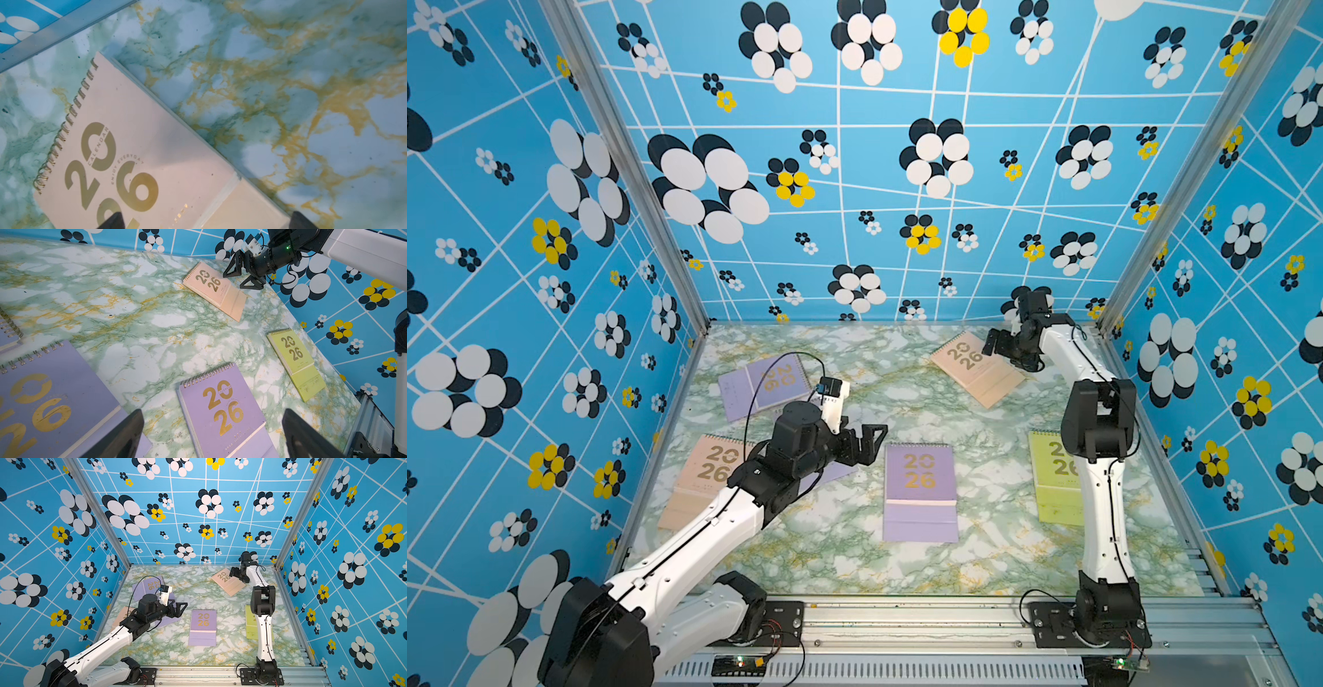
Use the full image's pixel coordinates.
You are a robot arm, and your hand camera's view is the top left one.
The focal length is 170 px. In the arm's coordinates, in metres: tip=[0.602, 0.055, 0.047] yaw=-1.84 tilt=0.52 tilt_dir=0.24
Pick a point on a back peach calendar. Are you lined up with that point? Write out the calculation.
Back peach calendar: pixel (133, 160)
Spot straight below the gripper: (210, 206)
Offset right in the image: about -0.060 m
Offset up in the image: about 0.024 m
Image right, in the arm's axes = (cos(yaw), sin(yaw)) = (cos(-1.84), sin(-1.84)) = (-0.266, -0.964)
Image up, in the arm's axes = (-sin(yaw), cos(yaw)) = (0.964, -0.266)
Move = offset right * image right + offset up * image up = -0.060 * (-0.266, -0.964) + 0.024 * (0.964, -0.266) = (0.039, 0.051) m
Target = tip + move = (0.602, 0.055) + (0.039, 0.051) = (0.641, 0.106) m
Length of the move = sqrt(0.039^2 + 0.051^2) = 0.064 m
Lined up (within 0.02 m)? 0.064 >= 0.02, so no
